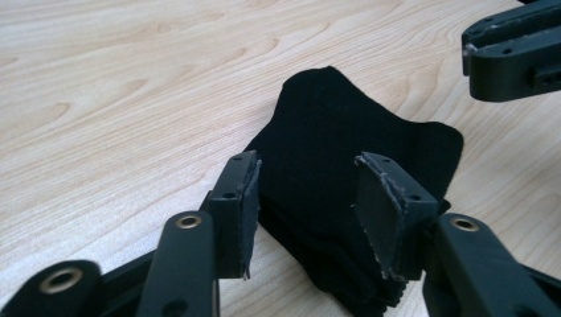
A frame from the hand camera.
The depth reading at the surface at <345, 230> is 11.9 centimetres.
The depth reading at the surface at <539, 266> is 15.6 centimetres.
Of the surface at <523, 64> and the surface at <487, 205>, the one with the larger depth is the surface at <487, 205>.
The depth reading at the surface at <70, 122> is 17.7 centimetres.
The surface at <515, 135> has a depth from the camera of 21.6 centimetres.
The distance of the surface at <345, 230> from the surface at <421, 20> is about 29.1 centimetres.
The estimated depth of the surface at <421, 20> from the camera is 30.9 centimetres.
